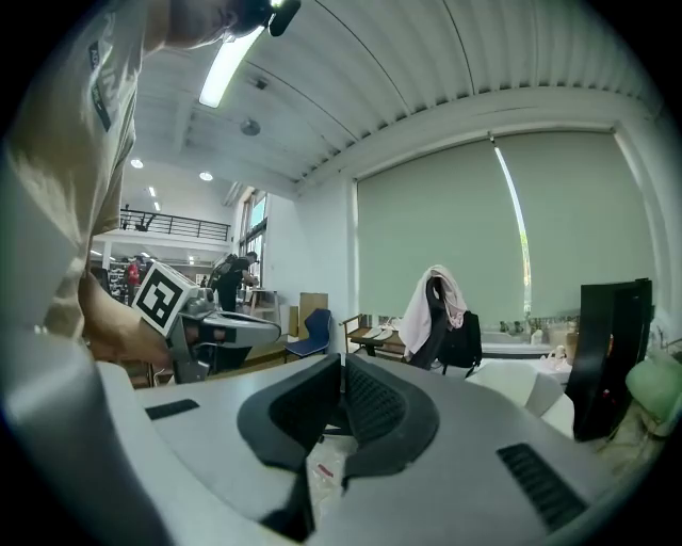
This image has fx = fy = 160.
> Depth to the garment near x=433, y=301, please. A rough figure will do.
0.6 m
> whats closer to the camera point x=273, y=135 or point x=223, y=290
Point x=273, y=135
> Camera distance of point x=475, y=203? A rough figure will do.
1.2 m
